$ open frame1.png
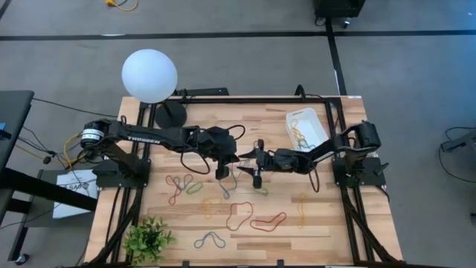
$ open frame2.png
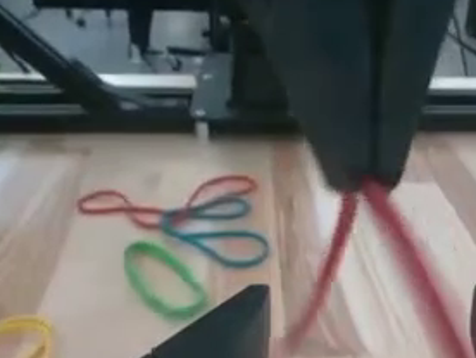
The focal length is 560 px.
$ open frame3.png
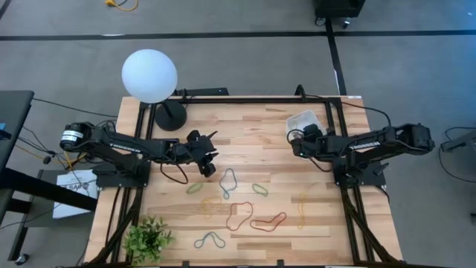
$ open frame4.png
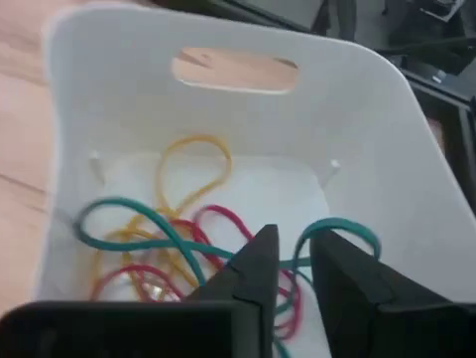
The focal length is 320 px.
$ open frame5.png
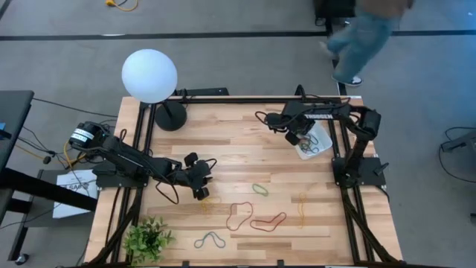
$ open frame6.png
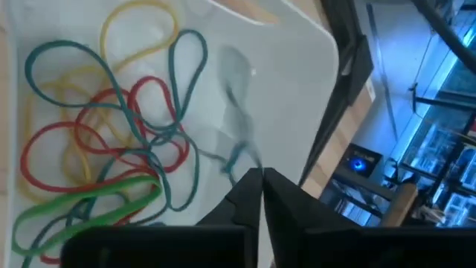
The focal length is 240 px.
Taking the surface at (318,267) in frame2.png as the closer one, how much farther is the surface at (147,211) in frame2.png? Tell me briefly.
6.6 cm behind.
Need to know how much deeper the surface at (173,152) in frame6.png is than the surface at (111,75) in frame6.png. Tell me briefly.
Something like 4.4 cm.
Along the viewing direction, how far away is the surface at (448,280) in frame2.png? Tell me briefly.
Approximately 32.0 cm.
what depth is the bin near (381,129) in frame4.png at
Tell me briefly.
That's 15.2 cm.
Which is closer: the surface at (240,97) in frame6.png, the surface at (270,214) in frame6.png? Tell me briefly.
The surface at (270,214) in frame6.png is in front.
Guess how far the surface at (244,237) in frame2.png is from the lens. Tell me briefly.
I'd say 37.1 cm.
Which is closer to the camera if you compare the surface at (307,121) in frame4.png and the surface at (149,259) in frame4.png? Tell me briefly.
The nearer one is the surface at (149,259) in frame4.png.
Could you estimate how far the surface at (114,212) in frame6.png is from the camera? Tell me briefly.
It's 15.5 cm away.
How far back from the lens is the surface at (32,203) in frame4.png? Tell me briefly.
About 15.8 cm from the camera.
